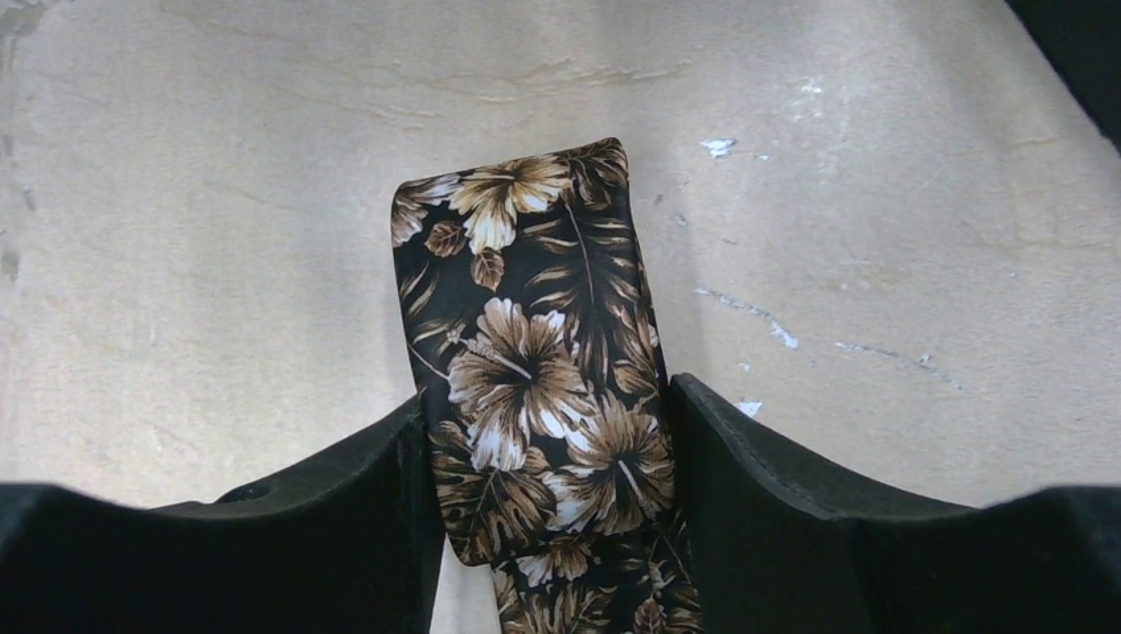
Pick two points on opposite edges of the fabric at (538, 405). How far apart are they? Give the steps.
Real size: about 4.6 cm
Edge pixels: (429, 426), (664, 382)
Size in the image = sqrt((664 - 429)^2 + (426 - 382)^2) = 239 px
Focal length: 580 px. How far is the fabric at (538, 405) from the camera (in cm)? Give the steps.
Distance from the camera = focal length * real size / size in the image = 580 * 4.6 / 239 = 11.2 cm
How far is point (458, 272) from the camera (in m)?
0.114
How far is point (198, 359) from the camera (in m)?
0.162
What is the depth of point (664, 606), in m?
0.132
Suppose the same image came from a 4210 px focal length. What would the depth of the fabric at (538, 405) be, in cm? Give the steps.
Distance from the camera = focal length * real size / size in the image = 4210 * 4.6 / 239 = 81.0 cm
